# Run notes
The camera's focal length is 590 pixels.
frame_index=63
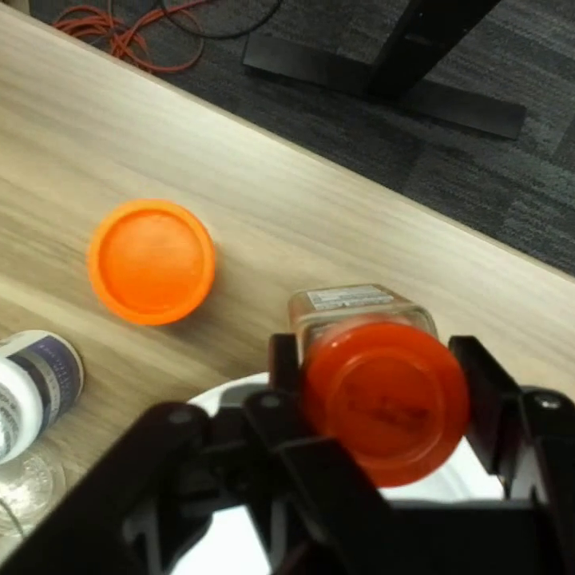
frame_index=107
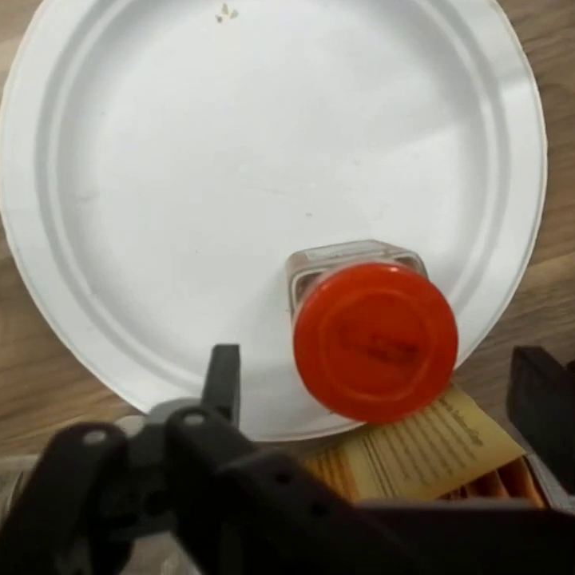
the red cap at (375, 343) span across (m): 0.043
